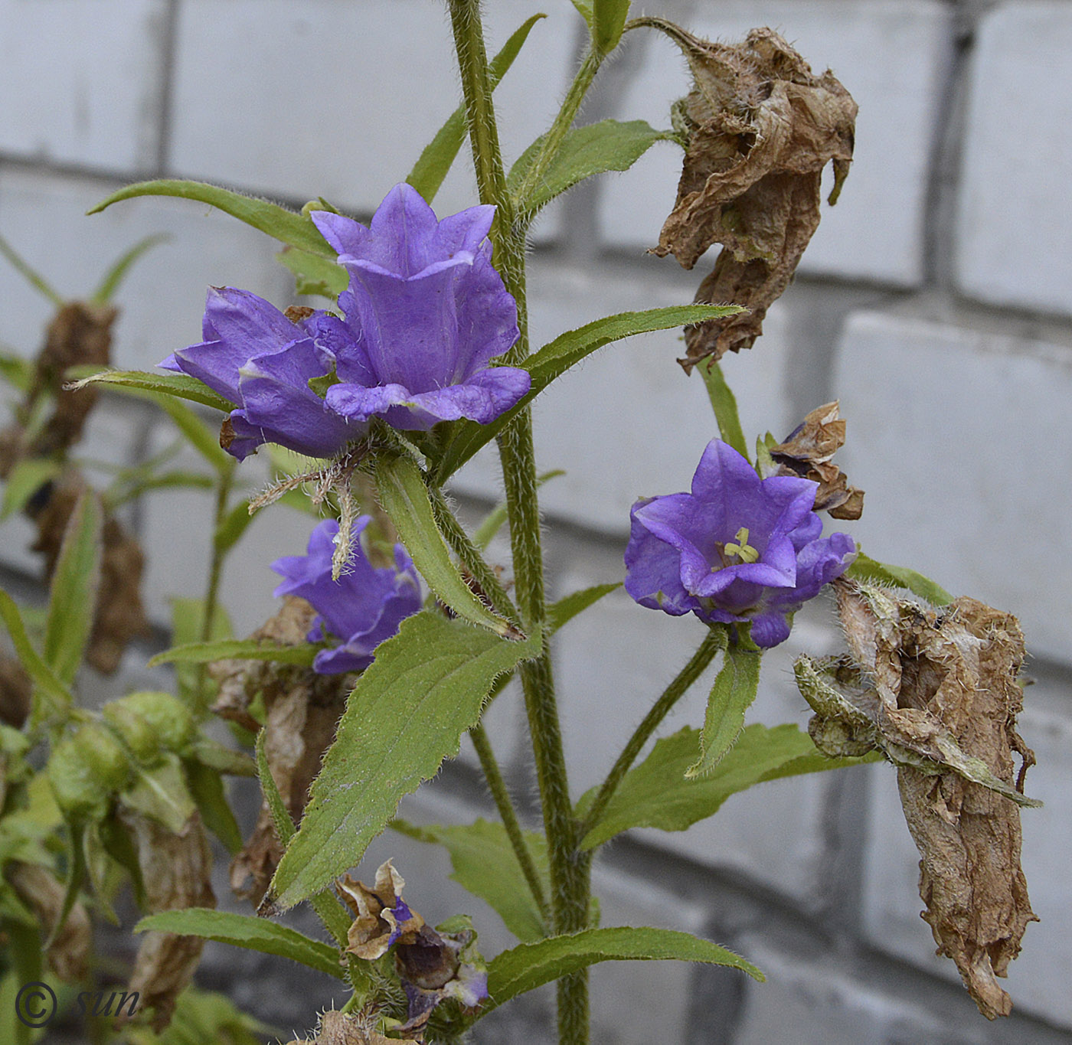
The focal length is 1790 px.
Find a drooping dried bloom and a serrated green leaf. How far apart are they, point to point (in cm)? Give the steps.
Drooping dried bloom: pixel (940, 760), depth ≈ 30.7 cm
Serrated green leaf: pixel (570, 358), depth ≈ 30.1 cm
Gap across the image ≈ 9.3 cm
Depth gap = 30.7 − 30.1 = 0.6 cm
Straight-line distance = √(gap across the image² + depth gap²) = √(9.3² + 0.6²) = 9.3 cm
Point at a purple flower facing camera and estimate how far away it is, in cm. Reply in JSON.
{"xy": [732, 546], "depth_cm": 32.8}
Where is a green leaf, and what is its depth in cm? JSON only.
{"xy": [393, 741], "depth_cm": 30.0}
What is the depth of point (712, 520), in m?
0.33
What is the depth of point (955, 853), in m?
0.31
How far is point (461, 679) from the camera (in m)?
0.31
